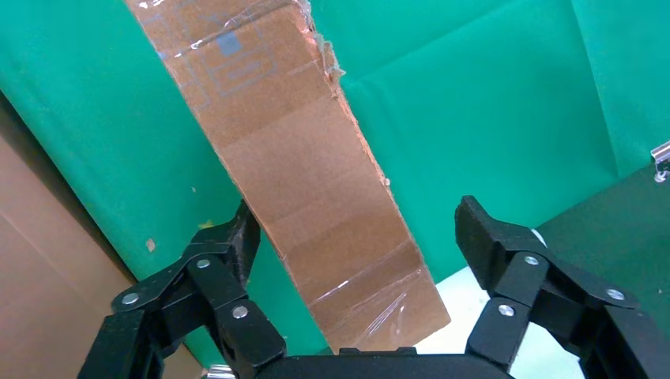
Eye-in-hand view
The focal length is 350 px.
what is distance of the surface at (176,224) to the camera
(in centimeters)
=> 36.2
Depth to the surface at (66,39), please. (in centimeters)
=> 30.5
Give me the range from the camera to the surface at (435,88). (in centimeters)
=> 38.3
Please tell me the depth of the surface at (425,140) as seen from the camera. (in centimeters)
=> 39.6
